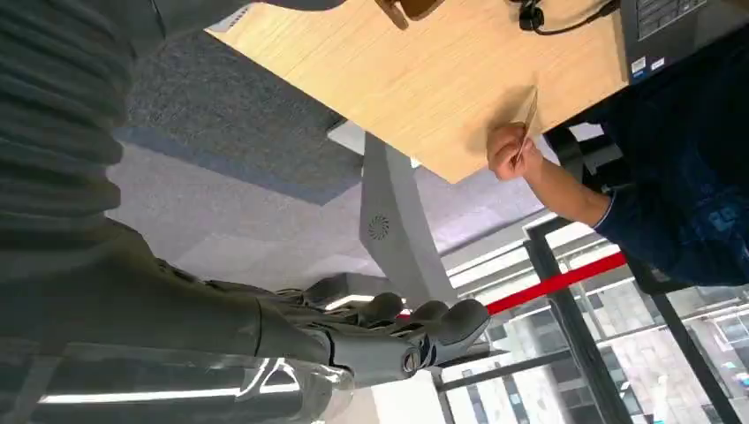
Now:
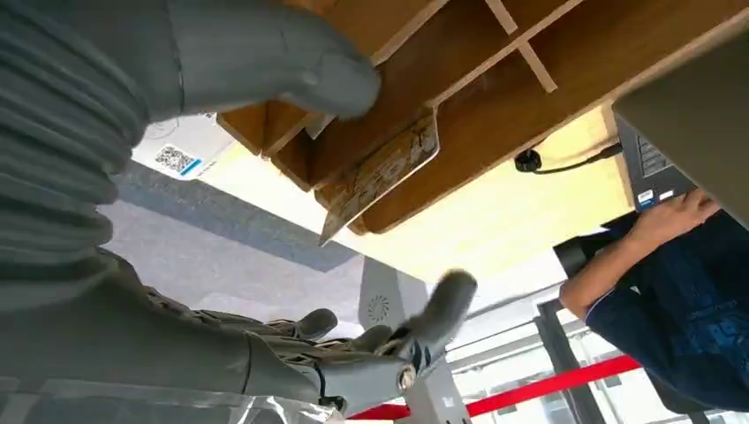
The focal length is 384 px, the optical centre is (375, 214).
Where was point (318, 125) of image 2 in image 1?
out of view
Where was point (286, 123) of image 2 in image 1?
out of view
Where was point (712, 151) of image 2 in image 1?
out of view
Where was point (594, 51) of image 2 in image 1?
out of view
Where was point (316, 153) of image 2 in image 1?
out of view
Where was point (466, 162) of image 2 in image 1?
out of view
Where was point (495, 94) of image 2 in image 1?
out of view
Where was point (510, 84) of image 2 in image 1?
out of view
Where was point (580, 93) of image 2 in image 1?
out of view
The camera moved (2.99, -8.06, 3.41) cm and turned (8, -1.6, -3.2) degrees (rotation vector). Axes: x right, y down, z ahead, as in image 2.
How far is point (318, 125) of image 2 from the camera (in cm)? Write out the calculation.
Match in image 1: out of view, so can't triangulate
Estimated depth: about 17.6 cm
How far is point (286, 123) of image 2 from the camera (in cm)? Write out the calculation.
Match in image 1: out of view, so can't triangulate
Estimated depth: about 15.8 cm
